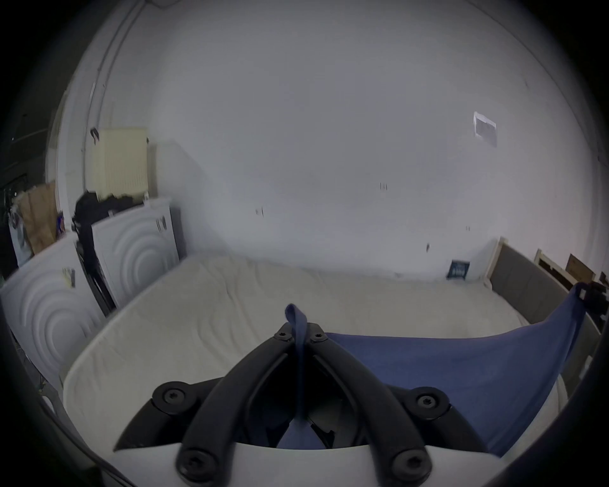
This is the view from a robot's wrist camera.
What's the as-the-crow-flies distance from the surface at column 191, row 256 to the surface at column 227, row 168 (millimetres)? No need to be exact. Answer in JSON.
=> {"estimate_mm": 546}
Where along the depth axis is the surface at column 227, row 168, counting from the camera (millimetres)? No need to be exact. Answer in JSON.
=> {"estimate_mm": 903}
Who is nearer to the camera, the surface at column 226, row 193 or the surface at column 392, row 129? Answer in JSON.
=> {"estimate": "surface at column 392, row 129"}
how far away is the surface at column 306, row 149 from the camera in this shot
Use millimetres. No need to be exact. Answer in JSON.
=> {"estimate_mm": 811}
How far does the camera sit from the surface at column 259, row 87 (millimetres)? No need to be exact. Answer in JSON.
=> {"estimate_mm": 701}
Of the surface at column 191, row 256 and the surface at column 425, row 329, which one is farther from the camera? Answer in JSON.
=> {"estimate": "surface at column 191, row 256"}
Based on this photo, what's the distance between the surface at column 392, row 129 and the surface at column 306, row 149 (millimetres)? No need to be exact. Answer in JSON.
=> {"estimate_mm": 445}
